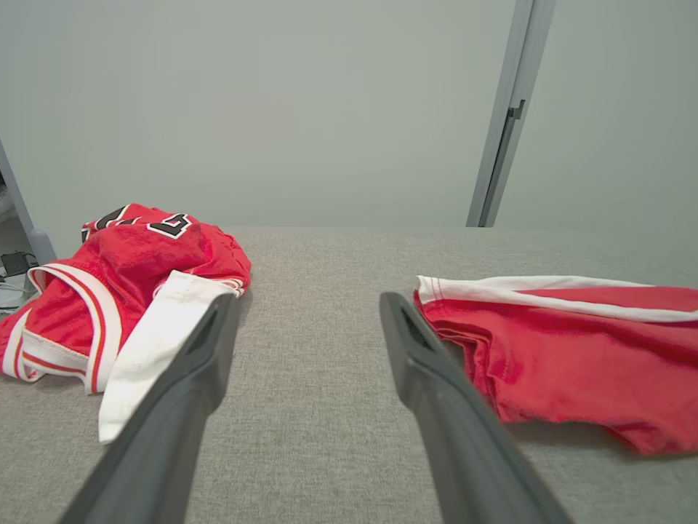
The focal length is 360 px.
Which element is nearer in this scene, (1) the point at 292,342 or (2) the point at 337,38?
(1) the point at 292,342

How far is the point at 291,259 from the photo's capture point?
15.13 inches

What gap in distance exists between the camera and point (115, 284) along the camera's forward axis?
0.245m

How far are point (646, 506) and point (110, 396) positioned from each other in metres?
0.296

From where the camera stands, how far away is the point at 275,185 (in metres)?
0.725

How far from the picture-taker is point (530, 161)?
755mm

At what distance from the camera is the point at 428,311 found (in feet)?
0.947

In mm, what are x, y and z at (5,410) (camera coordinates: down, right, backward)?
(98, -224, -210)

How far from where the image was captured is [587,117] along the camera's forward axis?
71.6 cm

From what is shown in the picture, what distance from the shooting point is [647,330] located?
251mm

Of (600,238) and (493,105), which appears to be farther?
(493,105)

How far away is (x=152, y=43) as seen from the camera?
0.574m

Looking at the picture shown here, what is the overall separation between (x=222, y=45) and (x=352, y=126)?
267mm

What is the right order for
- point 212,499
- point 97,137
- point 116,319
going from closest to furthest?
point 212,499, point 116,319, point 97,137

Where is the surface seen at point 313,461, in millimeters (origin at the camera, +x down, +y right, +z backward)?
(108, -20, -195)

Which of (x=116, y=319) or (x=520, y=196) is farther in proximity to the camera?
(x=520, y=196)

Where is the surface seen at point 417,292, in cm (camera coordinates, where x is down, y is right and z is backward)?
(2.6, 5.7, -30.9)

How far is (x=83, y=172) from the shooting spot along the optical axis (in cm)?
67.3

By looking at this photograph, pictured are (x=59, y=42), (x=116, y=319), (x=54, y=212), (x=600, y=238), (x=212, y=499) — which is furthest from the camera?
(x=54, y=212)

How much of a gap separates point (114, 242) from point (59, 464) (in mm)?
142

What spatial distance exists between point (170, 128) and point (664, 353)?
2.442ft

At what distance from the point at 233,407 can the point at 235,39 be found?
610mm

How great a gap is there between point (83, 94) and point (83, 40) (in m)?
0.092
